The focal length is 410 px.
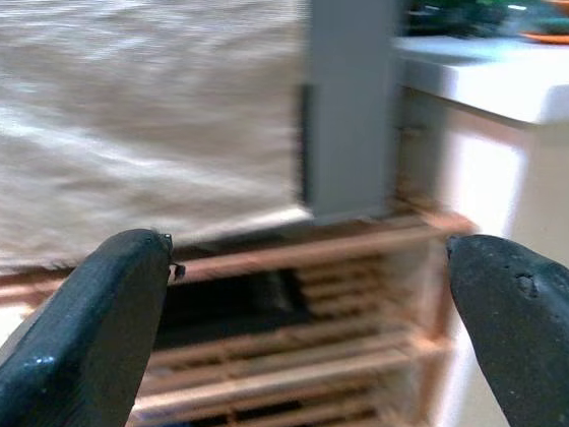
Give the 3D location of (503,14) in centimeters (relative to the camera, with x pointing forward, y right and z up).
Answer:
(85.8, 46.1, 41.9)

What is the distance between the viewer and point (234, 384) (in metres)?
0.557

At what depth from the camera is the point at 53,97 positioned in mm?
334

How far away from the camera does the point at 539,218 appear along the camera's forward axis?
0.478 m

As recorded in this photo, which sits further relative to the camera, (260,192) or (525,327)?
(260,192)

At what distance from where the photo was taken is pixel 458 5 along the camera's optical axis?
0.884m

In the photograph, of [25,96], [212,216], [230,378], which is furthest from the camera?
[230,378]

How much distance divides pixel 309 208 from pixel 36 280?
0.283 meters

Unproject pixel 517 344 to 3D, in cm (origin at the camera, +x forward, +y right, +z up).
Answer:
(7.5, 4.2, -2.4)

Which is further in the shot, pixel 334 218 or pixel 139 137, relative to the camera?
pixel 334 218

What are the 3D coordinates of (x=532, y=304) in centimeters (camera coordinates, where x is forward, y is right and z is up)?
(7.0, 4.2, -1.5)

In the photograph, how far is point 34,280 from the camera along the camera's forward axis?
40.2 cm

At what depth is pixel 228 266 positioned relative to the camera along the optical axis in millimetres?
436

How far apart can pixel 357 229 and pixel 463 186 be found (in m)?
0.130

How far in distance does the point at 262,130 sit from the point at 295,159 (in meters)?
0.046

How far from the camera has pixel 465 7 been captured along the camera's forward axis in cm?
88.6

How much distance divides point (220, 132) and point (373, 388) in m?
0.603

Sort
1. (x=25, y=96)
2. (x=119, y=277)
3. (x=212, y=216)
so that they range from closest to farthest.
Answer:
1. (x=119, y=277)
2. (x=25, y=96)
3. (x=212, y=216)

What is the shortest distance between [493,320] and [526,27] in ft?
3.175

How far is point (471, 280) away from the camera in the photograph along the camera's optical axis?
89 mm

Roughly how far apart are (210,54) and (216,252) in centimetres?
20.1

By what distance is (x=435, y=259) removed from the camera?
51.6 cm

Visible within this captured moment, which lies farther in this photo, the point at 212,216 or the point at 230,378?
the point at 230,378
